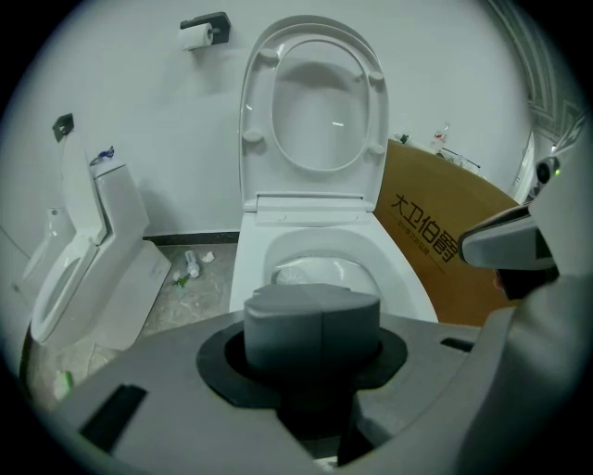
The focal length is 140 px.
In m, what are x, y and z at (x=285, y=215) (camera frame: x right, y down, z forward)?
(-0.029, -0.050, 0.336)

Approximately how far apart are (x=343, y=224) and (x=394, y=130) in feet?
2.008

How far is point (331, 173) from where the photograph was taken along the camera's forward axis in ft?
1.086

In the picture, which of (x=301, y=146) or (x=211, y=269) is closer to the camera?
(x=301, y=146)

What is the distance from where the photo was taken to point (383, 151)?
0.297 m

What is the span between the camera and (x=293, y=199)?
35.5 cm

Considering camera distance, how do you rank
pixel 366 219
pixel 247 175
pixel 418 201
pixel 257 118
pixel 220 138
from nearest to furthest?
pixel 257 118, pixel 247 175, pixel 366 219, pixel 418 201, pixel 220 138

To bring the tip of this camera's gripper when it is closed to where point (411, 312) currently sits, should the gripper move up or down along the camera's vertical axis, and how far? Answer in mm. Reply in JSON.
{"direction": "down", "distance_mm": 79}

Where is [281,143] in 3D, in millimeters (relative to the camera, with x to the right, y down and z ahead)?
(-42, -231, 309)

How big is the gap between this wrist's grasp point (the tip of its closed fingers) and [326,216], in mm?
270

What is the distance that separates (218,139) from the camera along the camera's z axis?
0.475 metres

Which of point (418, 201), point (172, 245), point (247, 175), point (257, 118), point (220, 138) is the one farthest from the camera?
point (172, 245)

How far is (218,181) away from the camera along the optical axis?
1.954 feet

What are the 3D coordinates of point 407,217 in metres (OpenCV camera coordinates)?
(0.444, -0.075, 0.480)

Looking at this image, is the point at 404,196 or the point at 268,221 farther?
the point at 404,196

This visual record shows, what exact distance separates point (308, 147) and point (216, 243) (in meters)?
0.801

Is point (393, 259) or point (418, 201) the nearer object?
point (393, 259)

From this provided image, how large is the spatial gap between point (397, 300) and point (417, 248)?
0.341m

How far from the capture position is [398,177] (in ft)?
1.643

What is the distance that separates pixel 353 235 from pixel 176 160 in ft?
2.641

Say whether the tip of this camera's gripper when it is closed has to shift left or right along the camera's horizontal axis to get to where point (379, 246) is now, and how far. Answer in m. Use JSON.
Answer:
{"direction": "right", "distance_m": 0.184}

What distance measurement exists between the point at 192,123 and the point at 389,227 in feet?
3.233

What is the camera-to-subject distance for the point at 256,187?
33.2 centimetres

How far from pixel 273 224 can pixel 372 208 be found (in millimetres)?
298

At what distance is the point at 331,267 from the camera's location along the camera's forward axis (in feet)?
1.382

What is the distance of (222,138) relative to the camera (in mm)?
477

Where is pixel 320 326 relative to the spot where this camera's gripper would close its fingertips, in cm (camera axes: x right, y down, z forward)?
(0.2, -1.3, -5.4)
